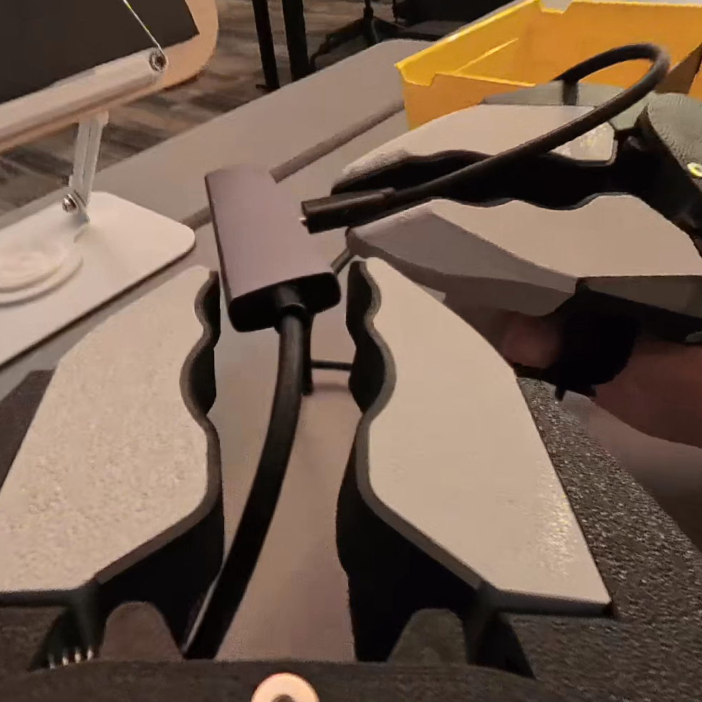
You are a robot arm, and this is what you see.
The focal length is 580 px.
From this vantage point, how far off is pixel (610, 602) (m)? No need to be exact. 0.07 m or so.
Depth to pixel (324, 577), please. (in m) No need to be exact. About 0.24 m.
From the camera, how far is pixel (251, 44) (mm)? About 3461 mm.
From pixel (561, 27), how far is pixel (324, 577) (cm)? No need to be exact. Somewhere around 50 cm.
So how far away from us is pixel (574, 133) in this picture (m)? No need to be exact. I'd say 0.16 m.
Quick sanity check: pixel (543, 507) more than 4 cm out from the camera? yes
